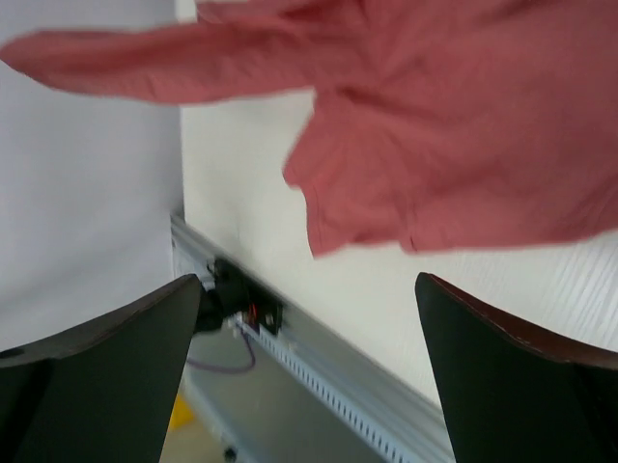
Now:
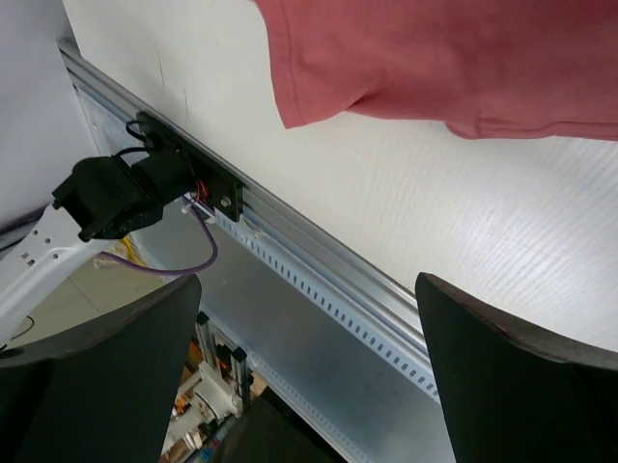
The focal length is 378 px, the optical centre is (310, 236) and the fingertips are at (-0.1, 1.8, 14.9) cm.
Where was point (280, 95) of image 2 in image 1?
[311, 237]
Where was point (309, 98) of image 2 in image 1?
[327, 238]
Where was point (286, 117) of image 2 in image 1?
[314, 250]
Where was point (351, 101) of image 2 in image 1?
[351, 238]
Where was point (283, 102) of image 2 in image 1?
[313, 242]
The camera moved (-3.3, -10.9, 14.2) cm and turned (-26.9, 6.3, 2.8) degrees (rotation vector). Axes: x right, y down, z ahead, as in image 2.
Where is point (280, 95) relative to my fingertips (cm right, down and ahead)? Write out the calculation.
Match in image 1: (311, 237)
Lens distortion: small
With the camera's turn undone = (311, 237) rotated by (26.9, -6.3, -2.8) degrees = (261, 46)
Disparity in y = 46 - 95 = -49 px
Pixels from centre = 46 - 236 = -190 px
Depth = (focal length · move down - pixels from centre · move ahead) / disparity = (378 · (-10.9) - (-190) · 14.2) / (-49) = (-4120.2 - (-2698)) / (-49) = -1422.2 / (-49) = 29.0 cm
Right of the camera = (x - centre x) · depth / focal length = (280 - 310) · 29.0 / 378 = -2.3 cm
Down from the camera = (y - centre y) · depth / focal length = (95 - 236) · 29.0 / 378 = -10.8 cm
Offset = (right, down, depth) - fingertips = (-2.3, -10.8, 29.0) - (-0.1, 1.8, 14.9) = (-2.2, -12.6, 14.1) cm
Between the fingers? no
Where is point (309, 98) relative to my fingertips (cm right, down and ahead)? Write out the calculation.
Match in image 1: (327, 238)
Lens distortion: small
With the camera's turn undone = (327, 238) rotated by (26.9, -6.3, -2.8) degrees = (279, 47)
Disparity in y = 47 - 98 = -51 px
Pixels from centre = 47 - 236 = -189 px
Depth = (focal length · move down - pixels from centre · move ahead) / disparity = (378 · (-10.9) - (-189) · 14.2) / (-51) = (-4120.2 - (-2683.8)) / (-51) = -1436.4 / (-51) = 28.2 cm
Right of the camera = (x - centre x) · depth / focal length = (309 - 310) · 28.2 / 378 = -0.1 cm
Down from the camera = (y - centre y) · depth / focal length = (98 - 236) · 28.2 / 378 = -10.3 cm
Offset = (right, down, depth) - fingertips = (-0.1, -10.3, 28.2) - (-0.1, 1.8, 14.9) = (0.0, -12.1, 13.3) cm
Between the fingers? no
